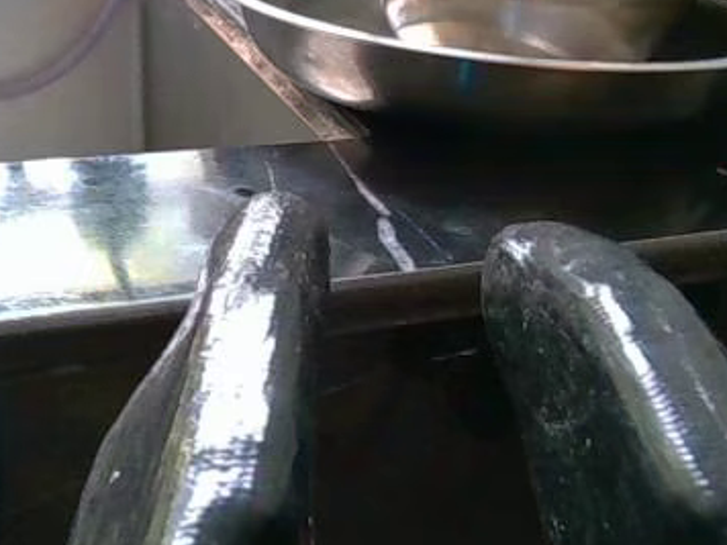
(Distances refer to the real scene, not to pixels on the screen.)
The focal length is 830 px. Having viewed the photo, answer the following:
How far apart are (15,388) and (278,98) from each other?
166 mm

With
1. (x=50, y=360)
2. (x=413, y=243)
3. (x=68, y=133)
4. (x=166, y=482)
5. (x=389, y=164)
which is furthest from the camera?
(x=68, y=133)

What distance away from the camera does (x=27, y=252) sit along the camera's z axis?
170 millimetres

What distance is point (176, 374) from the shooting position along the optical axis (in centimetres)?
6.6

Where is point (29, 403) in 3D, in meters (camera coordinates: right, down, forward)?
(-0.066, 0.026, 0.158)

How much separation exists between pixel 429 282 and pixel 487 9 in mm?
137

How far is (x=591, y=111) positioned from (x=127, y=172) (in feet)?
0.420

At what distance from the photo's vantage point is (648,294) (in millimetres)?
75

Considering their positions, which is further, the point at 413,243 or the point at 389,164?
the point at 389,164

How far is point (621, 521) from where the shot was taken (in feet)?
0.223

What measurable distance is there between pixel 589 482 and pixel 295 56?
201mm

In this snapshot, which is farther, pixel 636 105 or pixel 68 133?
pixel 68 133

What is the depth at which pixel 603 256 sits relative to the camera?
82mm

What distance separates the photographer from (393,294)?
0.179 m

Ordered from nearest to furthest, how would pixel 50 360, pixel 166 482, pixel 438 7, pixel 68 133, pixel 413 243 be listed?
pixel 166 482 < pixel 50 360 < pixel 413 243 < pixel 438 7 < pixel 68 133

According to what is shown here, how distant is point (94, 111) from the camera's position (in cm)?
62.4

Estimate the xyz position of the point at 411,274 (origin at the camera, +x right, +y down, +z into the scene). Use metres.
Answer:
(0.010, 0.000, 0.180)

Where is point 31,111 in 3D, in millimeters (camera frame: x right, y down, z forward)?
(-257, -125, 606)

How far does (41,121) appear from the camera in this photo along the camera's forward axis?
612 millimetres

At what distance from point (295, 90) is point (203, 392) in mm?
239

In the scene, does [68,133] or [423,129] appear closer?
[423,129]

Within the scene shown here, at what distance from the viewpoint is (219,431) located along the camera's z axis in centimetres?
6.1

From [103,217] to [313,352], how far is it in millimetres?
130
